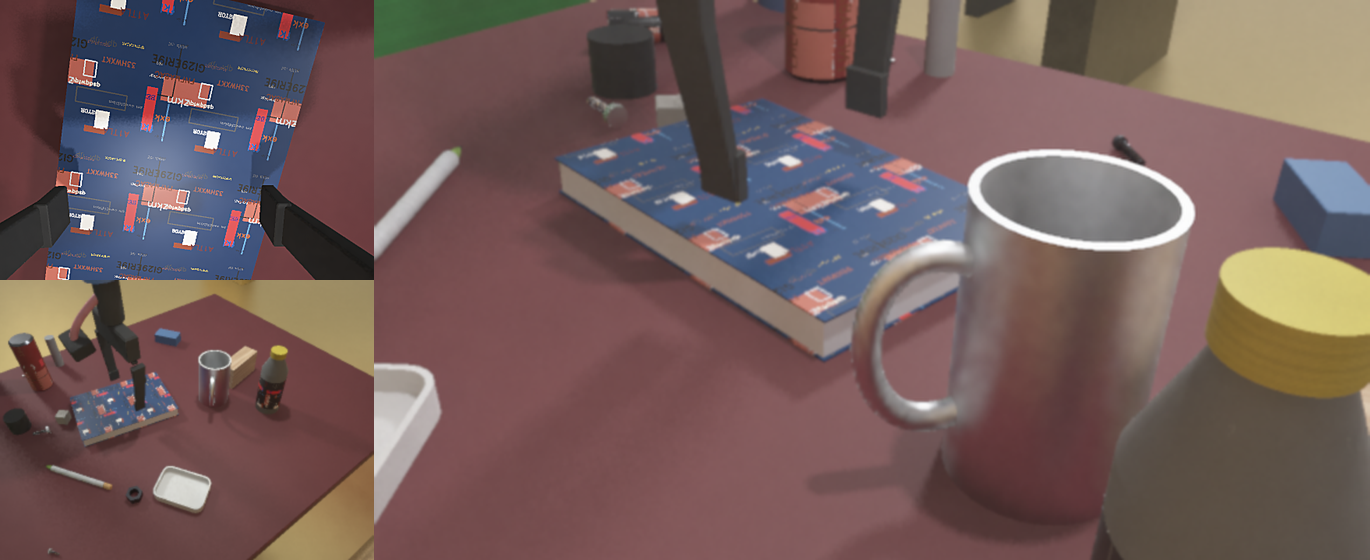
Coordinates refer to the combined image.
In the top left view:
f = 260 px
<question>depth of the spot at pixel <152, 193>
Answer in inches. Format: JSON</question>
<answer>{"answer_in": 6.8}</answer>
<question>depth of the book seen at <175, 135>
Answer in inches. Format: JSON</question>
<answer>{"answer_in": 6.5}</answer>
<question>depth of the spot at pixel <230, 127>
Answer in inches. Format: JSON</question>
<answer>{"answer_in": 6.6}</answer>
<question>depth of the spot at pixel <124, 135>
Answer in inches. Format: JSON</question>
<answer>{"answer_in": 6.4}</answer>
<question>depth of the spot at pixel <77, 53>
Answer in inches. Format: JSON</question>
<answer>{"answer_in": 5.9}</answer>
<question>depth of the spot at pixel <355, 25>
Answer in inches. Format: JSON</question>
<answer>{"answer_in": 7.2}</answer>
